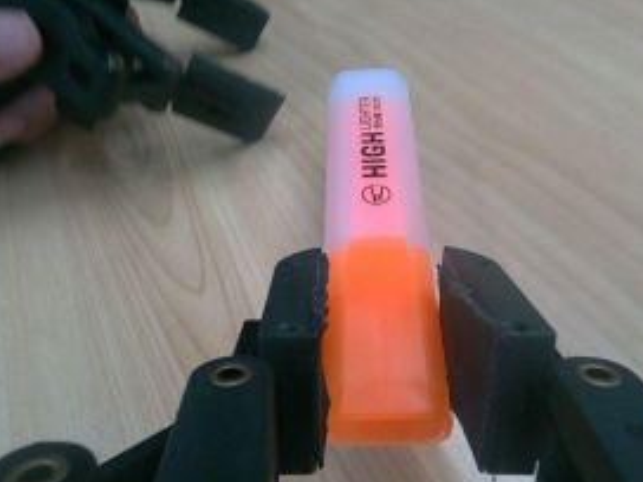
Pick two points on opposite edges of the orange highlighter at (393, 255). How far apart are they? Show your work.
Physical size ~ 2.0 cm
Endpoints: (330, 260), (429, 253)
Size in the image = sqrt((429 - 330)**2 + (260 - 253)**2) = 99 px
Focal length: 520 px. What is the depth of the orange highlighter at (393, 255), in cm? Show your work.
Depth = focal length * physical size / size in the image = 520 * 2.0 / 99 = 10.5 cm
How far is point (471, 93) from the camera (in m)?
0.22
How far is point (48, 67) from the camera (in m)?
0.17
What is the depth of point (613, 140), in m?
0.19
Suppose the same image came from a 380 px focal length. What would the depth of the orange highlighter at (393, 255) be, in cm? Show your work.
Depth = focal length * physical size / size in the image = 380 * 2.0 / 99 = 7.7 cm
